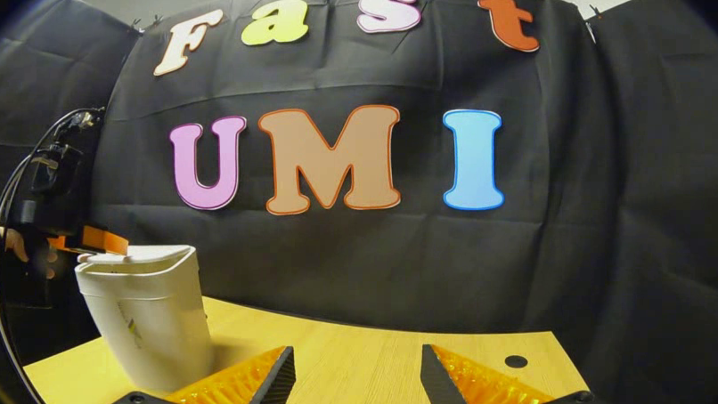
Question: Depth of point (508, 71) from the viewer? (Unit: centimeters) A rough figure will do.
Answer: That's 69 cm.

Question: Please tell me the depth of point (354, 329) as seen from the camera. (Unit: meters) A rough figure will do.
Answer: I'd say 0.69 m.

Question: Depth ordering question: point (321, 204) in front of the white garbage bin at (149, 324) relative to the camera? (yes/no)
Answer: no

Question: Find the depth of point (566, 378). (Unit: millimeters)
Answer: Depth: 378 mm.

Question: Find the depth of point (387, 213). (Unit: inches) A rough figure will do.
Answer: About 29 in.

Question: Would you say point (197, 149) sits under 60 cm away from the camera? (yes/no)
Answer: no

